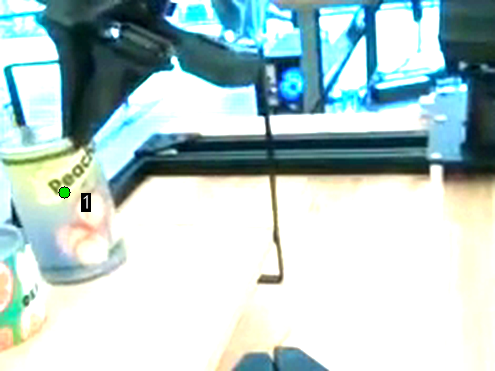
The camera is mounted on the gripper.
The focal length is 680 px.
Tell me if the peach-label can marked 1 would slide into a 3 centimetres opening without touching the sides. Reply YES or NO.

NO

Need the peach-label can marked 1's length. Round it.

The overall length of the peach-label can marked 1 works out to 11 centimetres.

